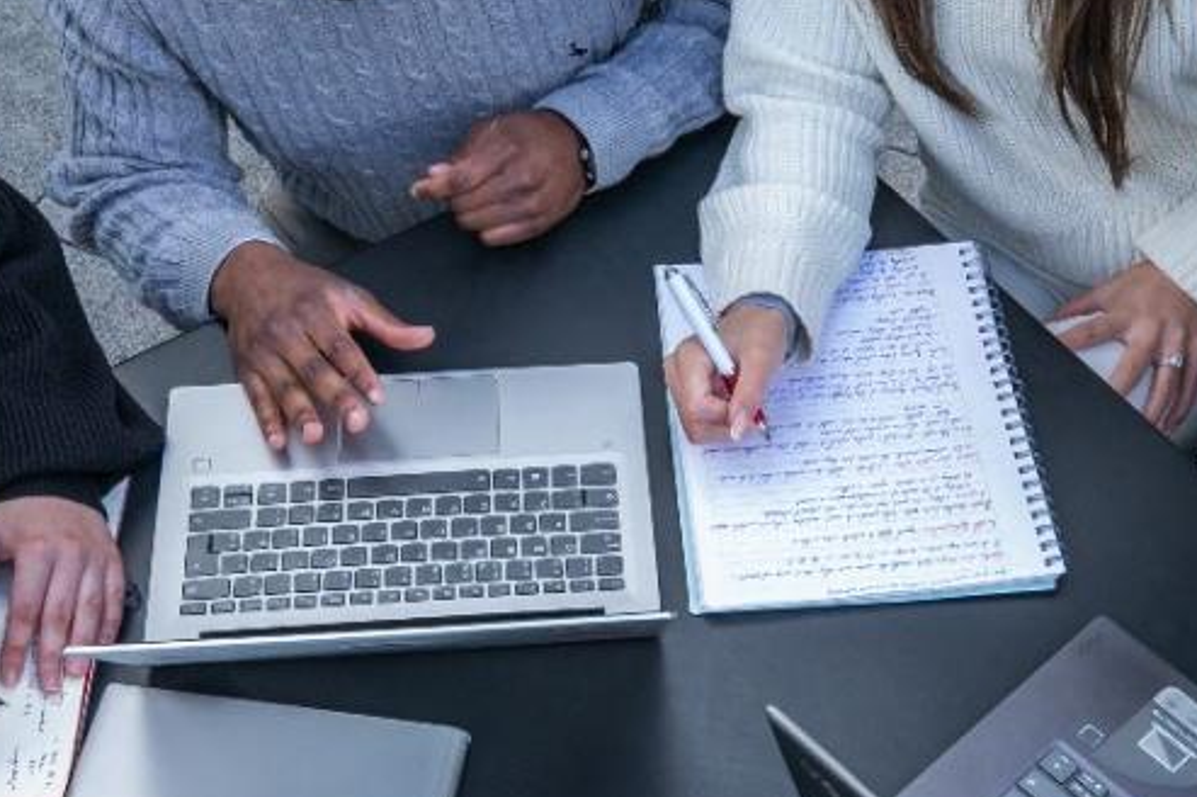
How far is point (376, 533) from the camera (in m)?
1.342
